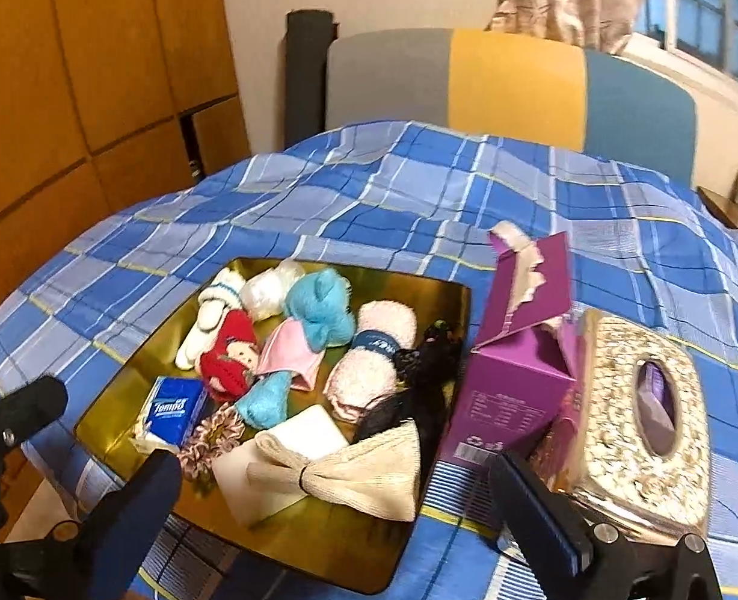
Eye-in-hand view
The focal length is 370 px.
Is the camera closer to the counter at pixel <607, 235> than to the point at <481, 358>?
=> nope
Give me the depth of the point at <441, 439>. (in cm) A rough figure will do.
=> 22 cm
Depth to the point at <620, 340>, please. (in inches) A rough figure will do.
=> 8 in
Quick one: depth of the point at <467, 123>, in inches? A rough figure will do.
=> 36 in
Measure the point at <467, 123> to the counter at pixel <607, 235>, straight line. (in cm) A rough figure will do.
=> 52 cm
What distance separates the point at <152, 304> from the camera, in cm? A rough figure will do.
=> 44 cm
